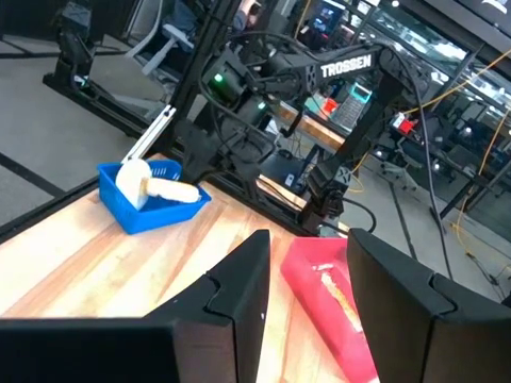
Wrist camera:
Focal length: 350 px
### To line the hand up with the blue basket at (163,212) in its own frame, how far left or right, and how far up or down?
The gripper should go 188 mm left and 154 mm down.

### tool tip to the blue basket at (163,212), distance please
My estimate: 447 mm.

